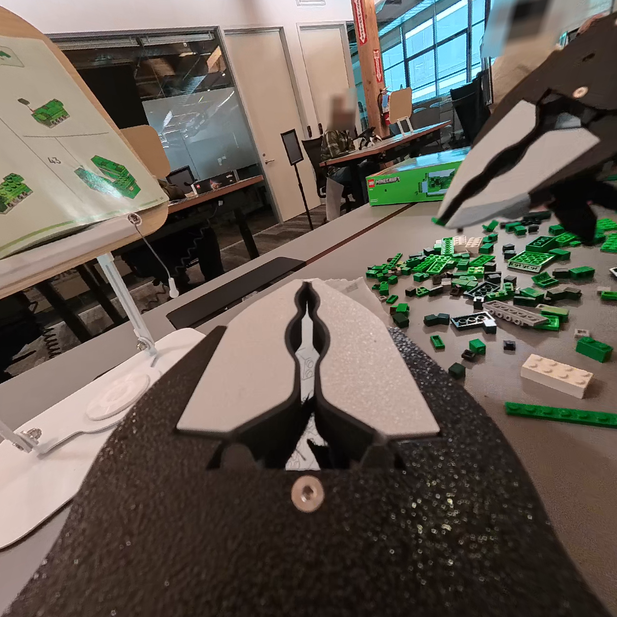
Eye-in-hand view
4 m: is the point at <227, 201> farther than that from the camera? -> No.
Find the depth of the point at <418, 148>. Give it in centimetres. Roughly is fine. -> 269
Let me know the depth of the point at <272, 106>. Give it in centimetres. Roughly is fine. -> 389
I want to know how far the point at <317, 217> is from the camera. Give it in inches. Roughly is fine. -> 159
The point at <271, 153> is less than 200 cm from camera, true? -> No.
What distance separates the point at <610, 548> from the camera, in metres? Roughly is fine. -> 0.12
